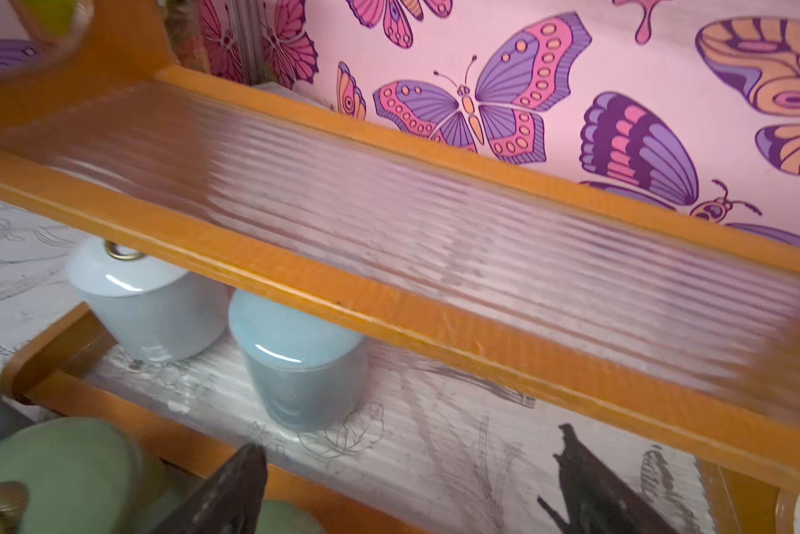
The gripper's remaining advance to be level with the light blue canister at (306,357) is 0.070 meters.
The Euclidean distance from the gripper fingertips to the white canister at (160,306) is 0.191 meters.
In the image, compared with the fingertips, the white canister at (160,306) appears higher.
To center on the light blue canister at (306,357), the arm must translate left.
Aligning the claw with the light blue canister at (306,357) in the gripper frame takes 0.054 meters to the left and 0.022 meters down.
